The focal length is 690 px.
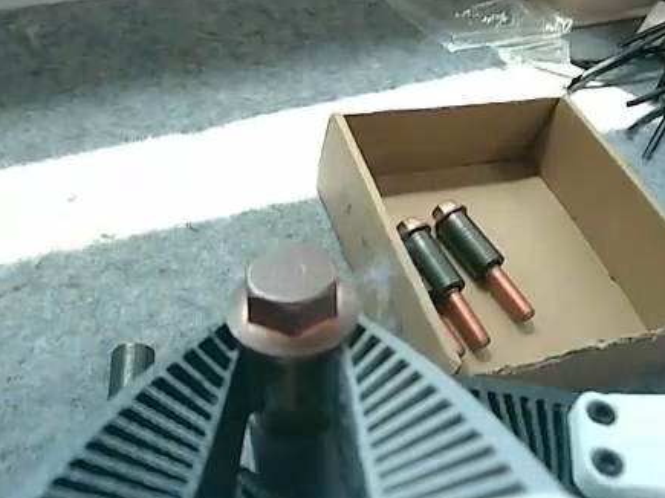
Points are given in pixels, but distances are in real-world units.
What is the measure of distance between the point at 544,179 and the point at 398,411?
35.4cm

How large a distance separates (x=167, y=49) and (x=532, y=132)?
238mm

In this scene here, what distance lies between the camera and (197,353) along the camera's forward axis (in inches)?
4.40

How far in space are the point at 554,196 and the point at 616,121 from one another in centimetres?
11.3

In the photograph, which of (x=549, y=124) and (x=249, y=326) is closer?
(x=249, y=326)

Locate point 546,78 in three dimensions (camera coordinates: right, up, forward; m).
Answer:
(0.157, 0.125, 0.506)

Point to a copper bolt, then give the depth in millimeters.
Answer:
(292, 292), 106 millimeters

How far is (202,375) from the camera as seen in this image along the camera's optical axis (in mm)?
108

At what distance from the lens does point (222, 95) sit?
0.423 metres

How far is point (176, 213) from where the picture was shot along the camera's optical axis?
35.5 centimetres

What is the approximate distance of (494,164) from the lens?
1.404 feet

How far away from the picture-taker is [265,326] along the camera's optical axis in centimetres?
11.2

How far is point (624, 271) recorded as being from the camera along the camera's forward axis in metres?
0.377

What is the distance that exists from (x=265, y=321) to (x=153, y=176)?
0.906 ft

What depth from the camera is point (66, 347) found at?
0.295 metres

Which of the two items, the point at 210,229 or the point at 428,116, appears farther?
the point at 428,116

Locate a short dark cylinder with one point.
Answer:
(129, 370)

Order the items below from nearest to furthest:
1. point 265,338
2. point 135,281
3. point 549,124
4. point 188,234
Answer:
point 265,338
point 135,281
point 188,234
point 549,124

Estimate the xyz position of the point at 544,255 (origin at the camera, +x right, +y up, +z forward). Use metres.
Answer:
(0.118, -0.004, 0.387)
